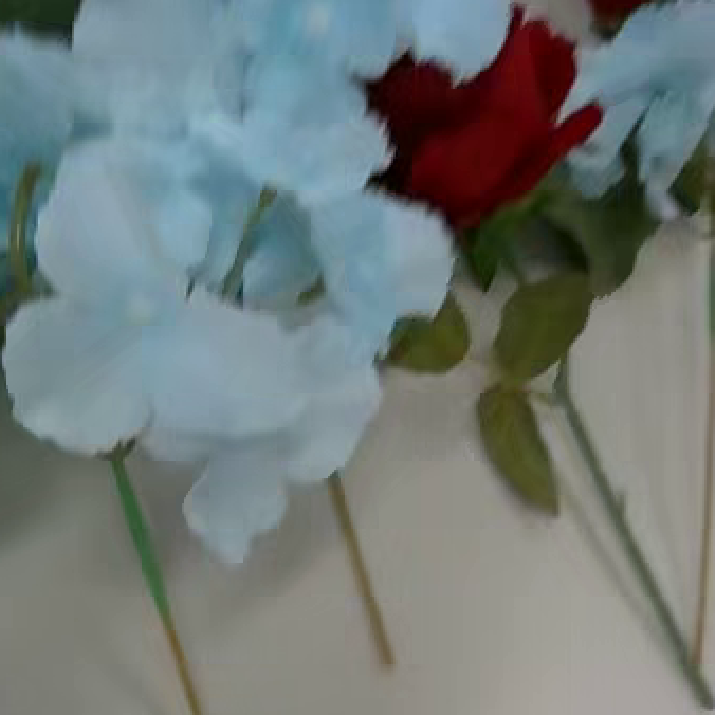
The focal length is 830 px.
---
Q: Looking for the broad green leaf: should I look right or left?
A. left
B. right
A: B
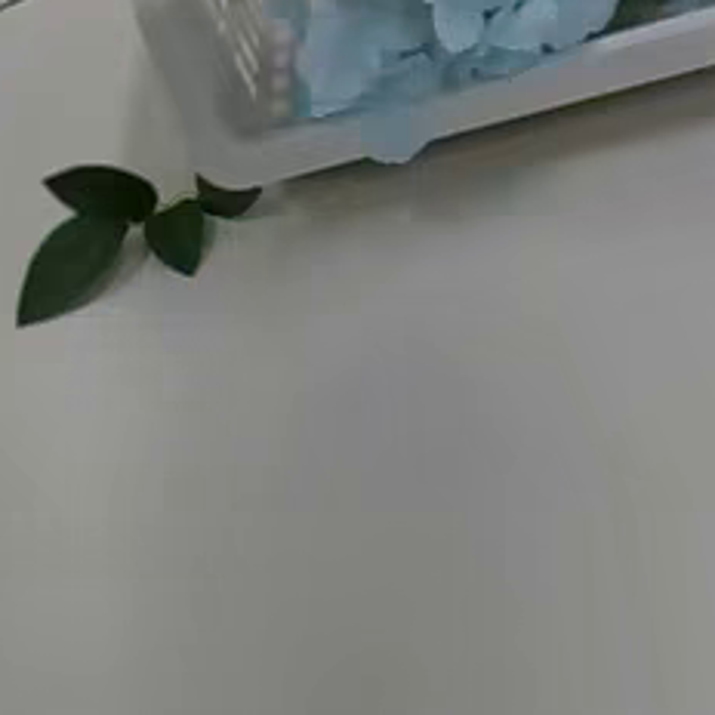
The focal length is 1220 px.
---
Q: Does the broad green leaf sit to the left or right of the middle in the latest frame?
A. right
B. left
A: B
